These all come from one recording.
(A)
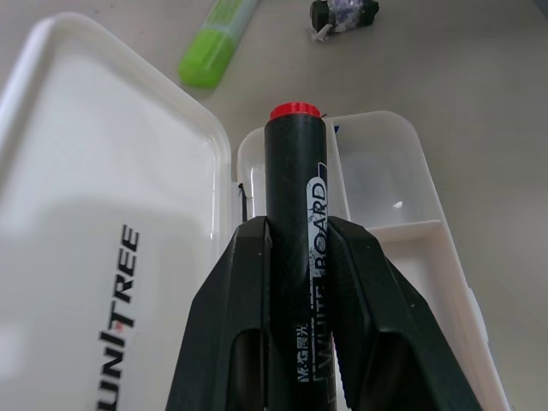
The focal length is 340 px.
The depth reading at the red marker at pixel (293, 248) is eight centimetres.
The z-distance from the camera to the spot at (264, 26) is twenty-six centimetres.
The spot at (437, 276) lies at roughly fifteen centimetres from the camera.
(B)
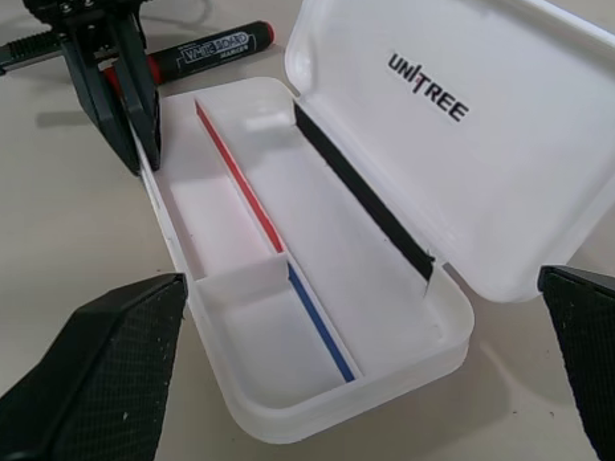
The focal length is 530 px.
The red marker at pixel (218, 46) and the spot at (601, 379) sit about thirty-one centimetres from each other.
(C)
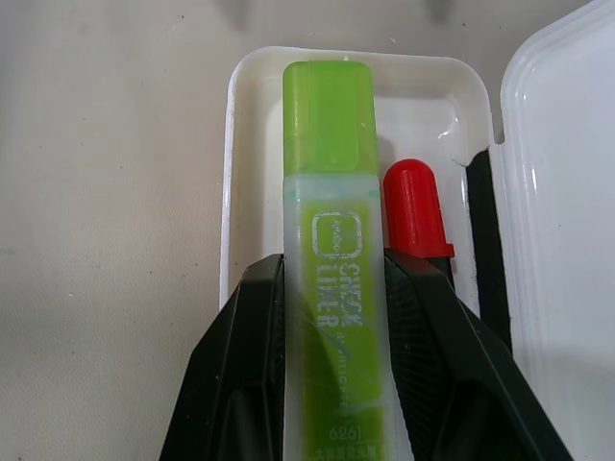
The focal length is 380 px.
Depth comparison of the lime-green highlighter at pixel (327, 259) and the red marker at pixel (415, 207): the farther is the red marker.
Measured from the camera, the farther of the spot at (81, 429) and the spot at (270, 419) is the spot at (81, 429).
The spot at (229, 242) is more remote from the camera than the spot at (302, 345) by four centimetres.
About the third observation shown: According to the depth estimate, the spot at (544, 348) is eleven centimetres from the camera.
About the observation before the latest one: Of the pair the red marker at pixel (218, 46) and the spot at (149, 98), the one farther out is the red marker at pixel (218, 46).
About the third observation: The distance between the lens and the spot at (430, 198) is twelve centimetres.
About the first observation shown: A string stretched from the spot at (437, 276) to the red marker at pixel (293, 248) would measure ten centimetres.
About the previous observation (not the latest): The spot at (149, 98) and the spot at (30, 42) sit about seven centimetres from each other.
